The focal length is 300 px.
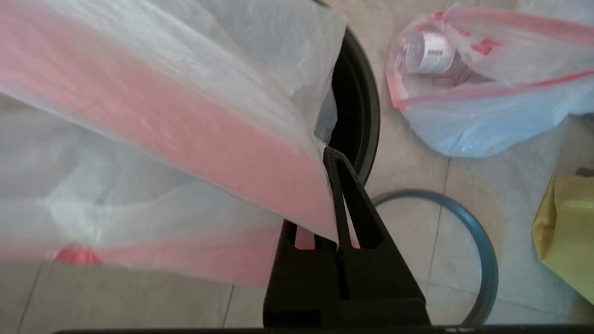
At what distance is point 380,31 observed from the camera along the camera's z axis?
517mm

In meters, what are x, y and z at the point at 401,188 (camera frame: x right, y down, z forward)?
(0.173, 0.036, 0.497)

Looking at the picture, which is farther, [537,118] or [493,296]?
[493,296]

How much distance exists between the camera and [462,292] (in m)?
0.477

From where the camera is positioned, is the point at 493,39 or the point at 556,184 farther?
the point at 556,184

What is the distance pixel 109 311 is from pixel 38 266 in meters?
0.138

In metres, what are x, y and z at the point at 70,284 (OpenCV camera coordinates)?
(-0.360, 0.188, 0.473)

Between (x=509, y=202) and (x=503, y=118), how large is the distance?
0.203 m

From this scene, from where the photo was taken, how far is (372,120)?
0.246 metres

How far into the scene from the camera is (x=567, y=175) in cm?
48.6

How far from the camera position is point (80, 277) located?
47.5 cm

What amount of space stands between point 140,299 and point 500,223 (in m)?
0.597

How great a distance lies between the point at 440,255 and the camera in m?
0.484

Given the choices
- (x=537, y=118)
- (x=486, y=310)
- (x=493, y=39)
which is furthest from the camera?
(x=486, y=310)

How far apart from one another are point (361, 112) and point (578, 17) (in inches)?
15.37

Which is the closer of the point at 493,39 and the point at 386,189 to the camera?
the point at 493,39

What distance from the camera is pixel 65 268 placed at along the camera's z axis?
47.6 centimetres

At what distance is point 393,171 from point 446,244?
0.479 ft

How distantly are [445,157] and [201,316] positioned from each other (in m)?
0.476

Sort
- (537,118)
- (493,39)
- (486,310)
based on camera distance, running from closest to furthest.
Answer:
(537,118), (493,39), (486,310)

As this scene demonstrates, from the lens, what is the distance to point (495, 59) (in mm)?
395

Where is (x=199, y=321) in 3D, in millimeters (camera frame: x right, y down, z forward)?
(-154, 245, 470)

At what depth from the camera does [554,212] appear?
0.474 m
